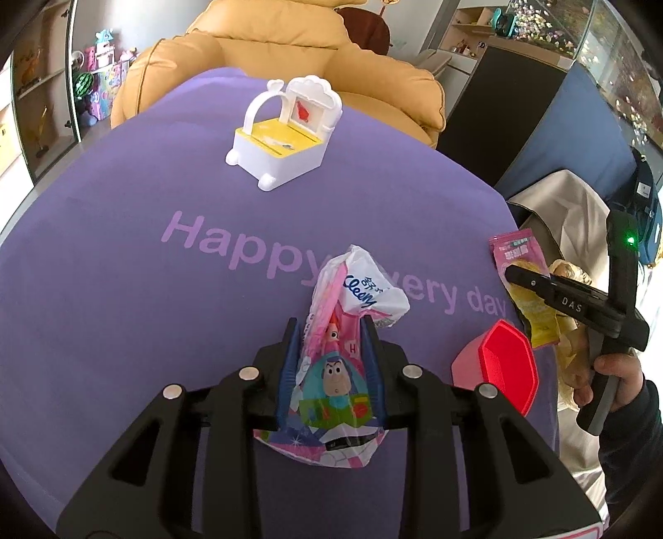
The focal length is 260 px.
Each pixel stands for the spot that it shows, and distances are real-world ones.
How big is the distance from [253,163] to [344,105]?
10.11 inches

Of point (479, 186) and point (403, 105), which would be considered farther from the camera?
point (403, 105)

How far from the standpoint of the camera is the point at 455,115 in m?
0.767

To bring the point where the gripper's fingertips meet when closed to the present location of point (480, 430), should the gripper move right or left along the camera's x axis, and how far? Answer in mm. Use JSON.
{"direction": "right", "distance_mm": 40}

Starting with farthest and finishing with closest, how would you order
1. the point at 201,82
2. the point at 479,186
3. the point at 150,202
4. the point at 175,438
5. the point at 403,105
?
the point at 403,105 > the point at 479,186 > the point at 201,82 > the point at 150,202 > the point at 175,438

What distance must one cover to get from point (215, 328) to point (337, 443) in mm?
80

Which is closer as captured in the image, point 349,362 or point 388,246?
point 349,362

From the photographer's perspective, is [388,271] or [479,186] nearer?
[388,271]

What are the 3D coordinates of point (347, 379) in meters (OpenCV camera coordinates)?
(0.008, 0.049, 0.101)

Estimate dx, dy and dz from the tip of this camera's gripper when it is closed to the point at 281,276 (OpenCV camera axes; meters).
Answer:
(-0.027, -0.028, 0.017)

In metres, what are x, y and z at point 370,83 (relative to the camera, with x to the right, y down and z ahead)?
(0.109, -0.476, 0.540)

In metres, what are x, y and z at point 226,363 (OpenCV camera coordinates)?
(-0.050, 0.048, 0.110)

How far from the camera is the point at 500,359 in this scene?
6.05 inches

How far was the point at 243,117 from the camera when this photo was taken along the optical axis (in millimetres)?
241

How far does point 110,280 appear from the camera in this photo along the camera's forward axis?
0.106 m

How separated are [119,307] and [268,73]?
775mm

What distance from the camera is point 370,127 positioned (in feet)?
1.079

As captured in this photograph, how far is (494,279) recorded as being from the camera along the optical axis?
0.727 ft

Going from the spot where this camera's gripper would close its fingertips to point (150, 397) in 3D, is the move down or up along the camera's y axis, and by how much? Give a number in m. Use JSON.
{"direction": "down", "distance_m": 0.027}

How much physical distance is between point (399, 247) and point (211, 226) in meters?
0.139

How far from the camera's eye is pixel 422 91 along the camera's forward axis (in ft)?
1.555

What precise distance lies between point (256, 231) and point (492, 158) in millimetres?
701

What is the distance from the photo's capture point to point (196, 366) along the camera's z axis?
0.338 feet

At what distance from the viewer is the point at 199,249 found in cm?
13.8

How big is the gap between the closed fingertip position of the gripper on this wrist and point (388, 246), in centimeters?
9.1

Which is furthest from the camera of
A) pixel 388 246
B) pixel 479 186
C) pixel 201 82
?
pixel 479 186

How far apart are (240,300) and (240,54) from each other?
2.608ft
